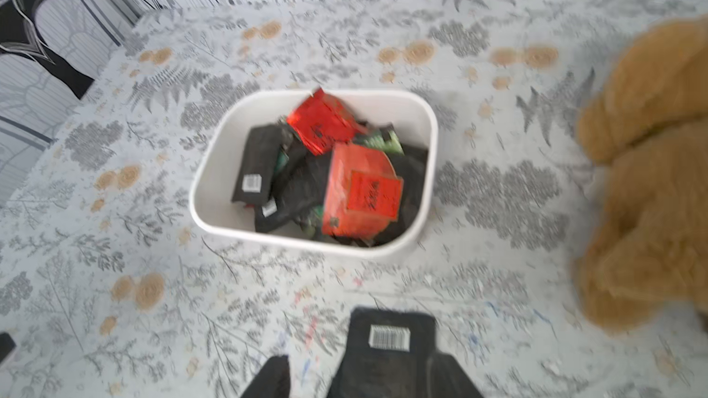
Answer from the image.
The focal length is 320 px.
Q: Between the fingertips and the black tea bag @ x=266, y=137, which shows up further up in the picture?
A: the black tea bag @ x=266, y=137
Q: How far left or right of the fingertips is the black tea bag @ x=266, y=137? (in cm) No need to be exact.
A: 11 cm left
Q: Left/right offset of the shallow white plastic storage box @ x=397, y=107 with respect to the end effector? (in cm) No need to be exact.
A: 4 cm right
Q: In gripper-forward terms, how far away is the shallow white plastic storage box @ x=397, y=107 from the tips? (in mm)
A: around 266 mm
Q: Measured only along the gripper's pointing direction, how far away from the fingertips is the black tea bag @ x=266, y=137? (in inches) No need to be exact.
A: around 11 in
